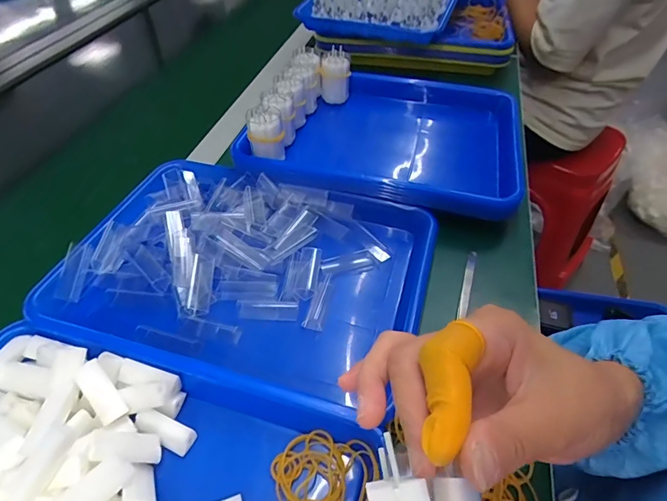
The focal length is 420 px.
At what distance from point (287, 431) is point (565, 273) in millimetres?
1134

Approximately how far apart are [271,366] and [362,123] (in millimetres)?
400

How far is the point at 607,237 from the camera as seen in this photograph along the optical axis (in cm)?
145.2

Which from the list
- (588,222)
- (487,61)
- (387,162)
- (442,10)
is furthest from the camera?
(588,222)

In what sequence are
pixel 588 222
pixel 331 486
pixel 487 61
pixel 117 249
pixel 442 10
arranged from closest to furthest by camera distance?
pixel 331 486 < pixel 117 249 < pixel 487 61 < pixel 442 10 < pixel 588 222

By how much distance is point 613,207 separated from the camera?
147.4 centimetres

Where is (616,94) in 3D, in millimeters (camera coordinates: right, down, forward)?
(603, -332, 895)

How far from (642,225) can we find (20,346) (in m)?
1.733

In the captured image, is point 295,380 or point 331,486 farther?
point 295,380

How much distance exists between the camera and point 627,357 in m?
0.249

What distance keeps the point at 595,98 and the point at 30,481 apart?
1.090 meters

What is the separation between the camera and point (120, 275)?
1.285ft

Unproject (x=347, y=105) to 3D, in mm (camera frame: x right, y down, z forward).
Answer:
(22, -218, 632)

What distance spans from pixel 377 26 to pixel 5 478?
71.4 centimetres

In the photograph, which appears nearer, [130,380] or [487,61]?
[130,380]

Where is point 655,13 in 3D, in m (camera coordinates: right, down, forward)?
(0.548, -0.403, 0.715)

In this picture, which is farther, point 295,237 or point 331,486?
point 295,237

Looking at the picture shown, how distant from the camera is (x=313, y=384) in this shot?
0.338 m

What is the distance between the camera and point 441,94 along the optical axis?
2.031ft

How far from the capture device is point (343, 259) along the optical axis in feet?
1.404

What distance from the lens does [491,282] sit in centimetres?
44.1

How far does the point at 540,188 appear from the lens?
110.5cm

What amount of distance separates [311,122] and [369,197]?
0.642 feet
